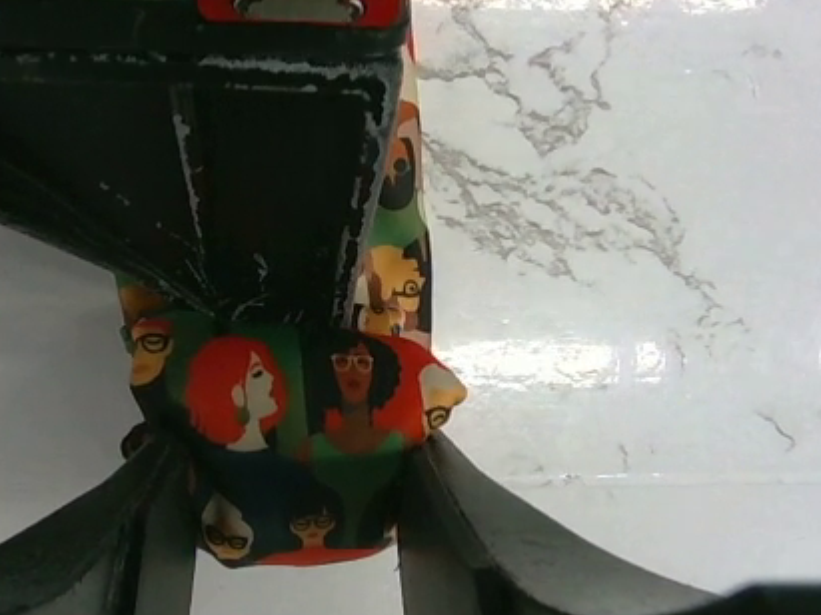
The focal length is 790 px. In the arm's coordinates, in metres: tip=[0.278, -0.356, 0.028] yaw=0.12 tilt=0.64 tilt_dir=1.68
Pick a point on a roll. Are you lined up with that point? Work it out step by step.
Roll: pixel (284, 416)
Spot straight below the gripper: (296, 426)
Offset right in the picture ~ -0.002 m
Offset up in the picture ~ 0.012 m
Picture right, in the arm's axes = (cos(yaw), sin(yaw)) = (cos(0.12), sin(0.12)) = (0.993, 0.120)
Picture up, in the arm's axes = (-sin(yaw), cos(yaw)) = (-0.120, 0.993)
Move = offset right * picture right + offset up * picture up = -0.002 * (0.993, 0.120) + 0.012 * (-0.120, 0.993) = (-0.003, 0.012) m
Goal = tip + move = (0.278, -0.356) + (-0.003, 0.012) = (0.275, -0.344) m
Distance to move = sqrt((-0.003)**2 + 0.012**2) = 0.012 m
Lined up (within 0.02 m)? 0.012 < 0.02, so yes
